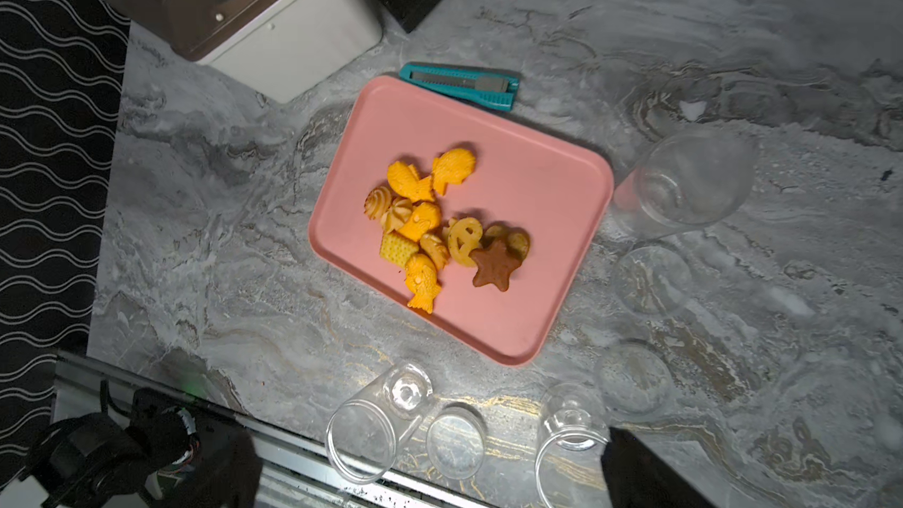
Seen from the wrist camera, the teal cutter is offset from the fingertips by 2 centimetres right.
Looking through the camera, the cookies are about 39 centimetres away.
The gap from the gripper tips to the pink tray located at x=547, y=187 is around 32 centimetres.
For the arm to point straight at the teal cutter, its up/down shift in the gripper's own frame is 6 centimetres up.
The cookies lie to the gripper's left.
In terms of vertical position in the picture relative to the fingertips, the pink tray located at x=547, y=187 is further up.
